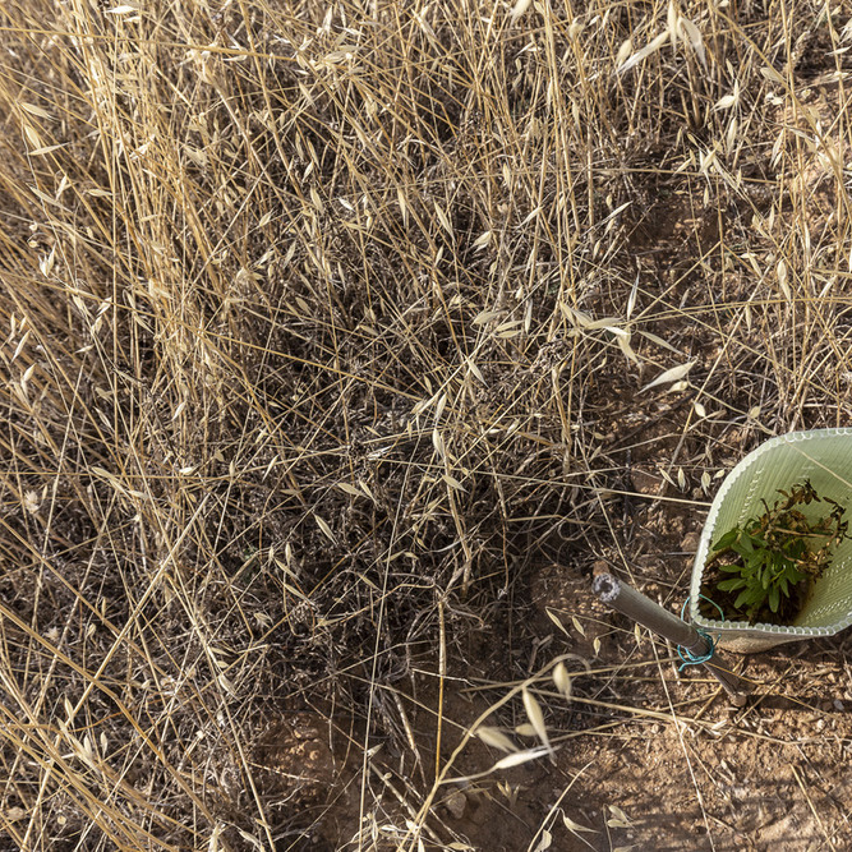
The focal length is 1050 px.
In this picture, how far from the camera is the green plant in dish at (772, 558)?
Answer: Roughly 93 centimeters from the viewpoint.
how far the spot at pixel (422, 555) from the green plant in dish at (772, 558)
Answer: I'd say 34 centimeters.
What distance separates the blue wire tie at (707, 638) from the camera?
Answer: 92 centimeters, roughly.
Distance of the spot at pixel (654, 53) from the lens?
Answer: Approximately 119 centimeters.
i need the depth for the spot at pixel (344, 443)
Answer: Close to 107 centimeters.
